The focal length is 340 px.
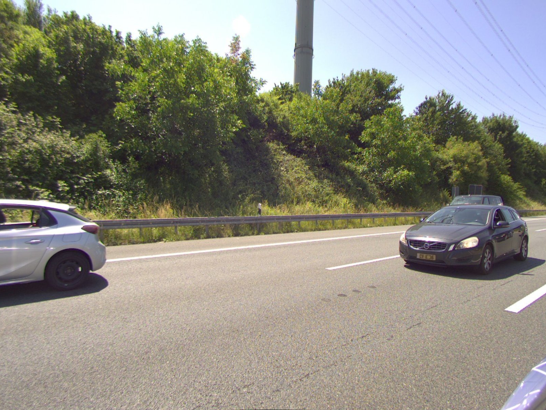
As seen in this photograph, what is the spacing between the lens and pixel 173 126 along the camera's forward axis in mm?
19299

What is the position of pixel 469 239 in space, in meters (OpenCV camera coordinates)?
(4.07, 0.69, 7.03)

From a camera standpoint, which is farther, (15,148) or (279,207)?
(279,207)

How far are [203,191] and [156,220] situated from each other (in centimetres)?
670

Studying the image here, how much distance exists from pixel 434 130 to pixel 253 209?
3942cm

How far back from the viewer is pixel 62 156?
13.8 meters

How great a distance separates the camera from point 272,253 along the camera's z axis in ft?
31.1

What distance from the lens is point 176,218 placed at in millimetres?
12944

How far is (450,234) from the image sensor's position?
23.3 feet

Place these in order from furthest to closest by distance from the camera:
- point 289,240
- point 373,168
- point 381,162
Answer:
point 381,162 → point 373,168 → point 289,240

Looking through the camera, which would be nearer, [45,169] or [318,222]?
[45,169]

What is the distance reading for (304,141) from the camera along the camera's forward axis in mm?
29013

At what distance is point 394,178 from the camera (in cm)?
2886

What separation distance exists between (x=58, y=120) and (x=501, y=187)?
2566 inches

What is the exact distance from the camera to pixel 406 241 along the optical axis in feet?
26.5

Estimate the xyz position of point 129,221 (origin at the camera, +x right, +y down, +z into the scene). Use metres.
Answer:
(-5.05, 0.57, 11.87)

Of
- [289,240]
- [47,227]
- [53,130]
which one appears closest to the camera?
[47,227]

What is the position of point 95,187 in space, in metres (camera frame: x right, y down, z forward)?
(-7.58, -0.74, 14.42)

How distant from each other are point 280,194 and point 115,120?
10112mm

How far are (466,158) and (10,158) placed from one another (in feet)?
141

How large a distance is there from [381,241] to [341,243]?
1.71m

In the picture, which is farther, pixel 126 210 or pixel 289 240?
pixel 126 210

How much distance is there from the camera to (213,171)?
21087 millimetres
